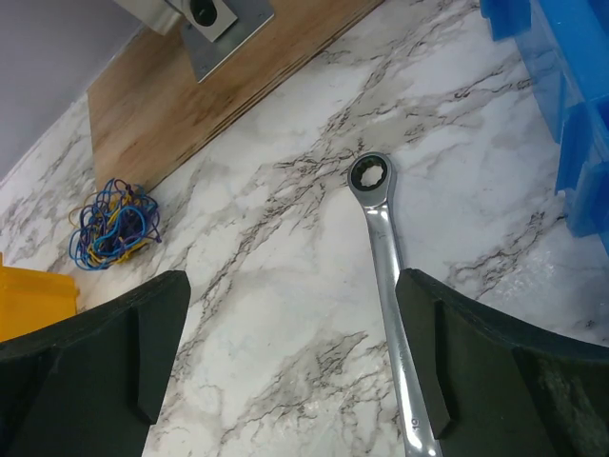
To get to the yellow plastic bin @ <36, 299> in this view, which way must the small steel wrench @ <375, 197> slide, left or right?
left
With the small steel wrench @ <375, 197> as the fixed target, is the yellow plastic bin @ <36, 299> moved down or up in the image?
up
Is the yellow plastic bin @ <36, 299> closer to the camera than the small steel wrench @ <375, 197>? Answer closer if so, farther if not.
farther
